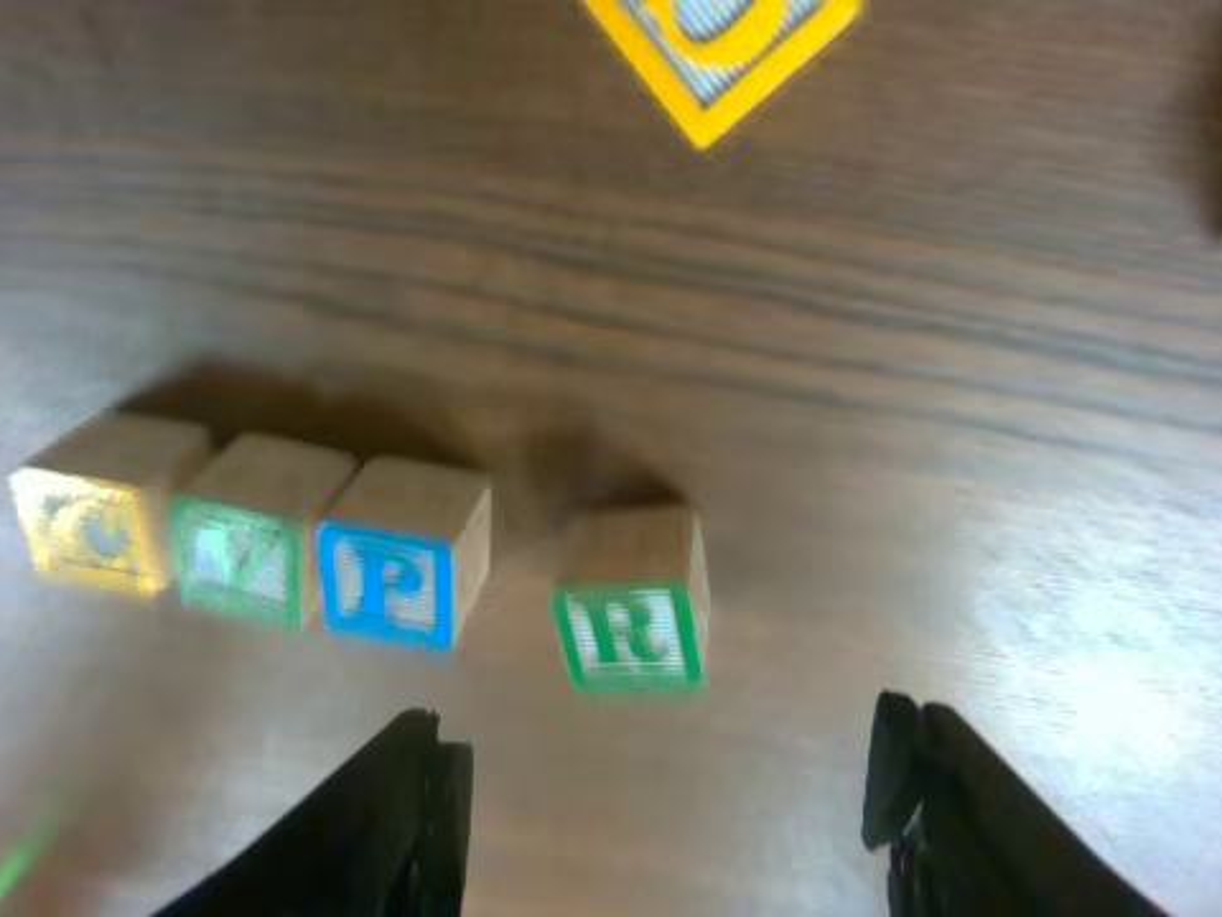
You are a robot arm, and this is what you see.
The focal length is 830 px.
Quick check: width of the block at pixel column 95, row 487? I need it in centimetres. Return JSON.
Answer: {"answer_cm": 3.5}
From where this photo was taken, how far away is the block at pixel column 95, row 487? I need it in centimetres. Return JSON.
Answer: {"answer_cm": 17.8}
